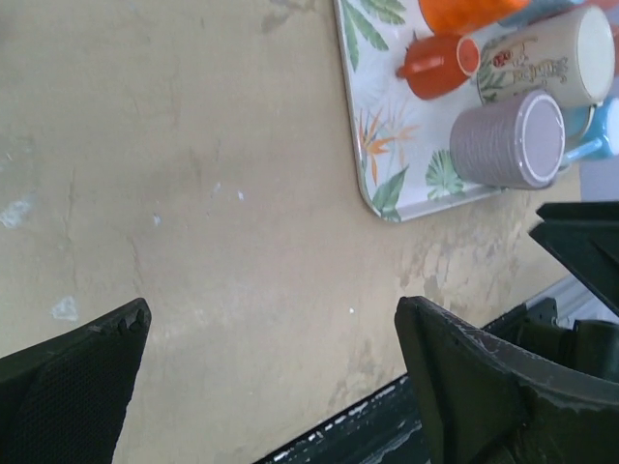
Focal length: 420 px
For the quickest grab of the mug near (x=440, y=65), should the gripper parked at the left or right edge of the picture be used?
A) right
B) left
A
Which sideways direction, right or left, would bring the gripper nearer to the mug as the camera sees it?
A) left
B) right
B
